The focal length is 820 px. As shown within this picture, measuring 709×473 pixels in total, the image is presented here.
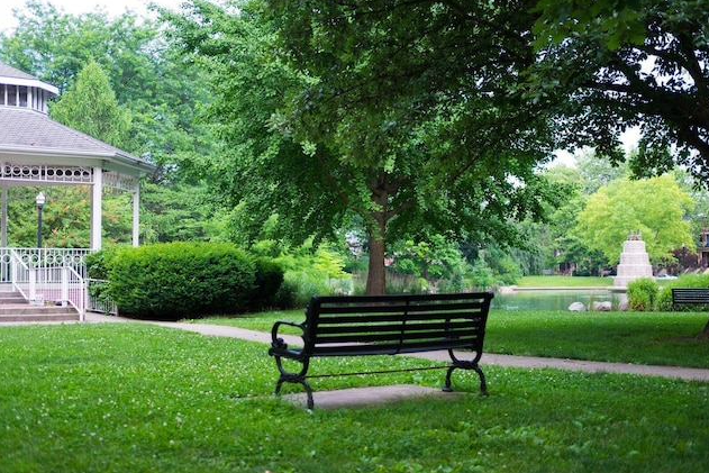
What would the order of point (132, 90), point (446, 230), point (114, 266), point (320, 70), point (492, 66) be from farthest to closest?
point (132, 90) → point (446, 230) → point (114, 266) → point (492, 66) → point (320, 70)

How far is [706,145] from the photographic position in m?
14.2

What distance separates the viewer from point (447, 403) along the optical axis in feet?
23.5

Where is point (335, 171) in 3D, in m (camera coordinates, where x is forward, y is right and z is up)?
(21.67, -0.50, 1.72)

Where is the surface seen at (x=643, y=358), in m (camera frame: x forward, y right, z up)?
(11.28, 3.97, -1.68)

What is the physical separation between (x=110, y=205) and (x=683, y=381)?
30888mm

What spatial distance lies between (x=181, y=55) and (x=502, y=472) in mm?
24067

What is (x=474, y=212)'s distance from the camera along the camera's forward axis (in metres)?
23.6

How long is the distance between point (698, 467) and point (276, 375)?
4751mm

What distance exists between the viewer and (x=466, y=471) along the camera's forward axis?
16.2 ft

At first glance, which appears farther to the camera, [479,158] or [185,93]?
[185,93]

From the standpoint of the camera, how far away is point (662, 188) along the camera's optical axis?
2250 inches

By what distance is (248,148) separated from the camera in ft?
68.8

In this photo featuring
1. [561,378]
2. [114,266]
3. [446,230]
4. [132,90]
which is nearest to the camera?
[561,378]

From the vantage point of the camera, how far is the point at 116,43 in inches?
1860

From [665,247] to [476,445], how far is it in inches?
2265

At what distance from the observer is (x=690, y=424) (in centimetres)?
645

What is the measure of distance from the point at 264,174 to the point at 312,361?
11848 millimetres

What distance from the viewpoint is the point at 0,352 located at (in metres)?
11.0

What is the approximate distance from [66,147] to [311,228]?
6879mm

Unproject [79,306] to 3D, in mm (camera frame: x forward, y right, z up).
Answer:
(19657, -6584, -1666)

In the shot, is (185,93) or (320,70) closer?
(320,70)

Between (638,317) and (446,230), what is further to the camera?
(446,230)
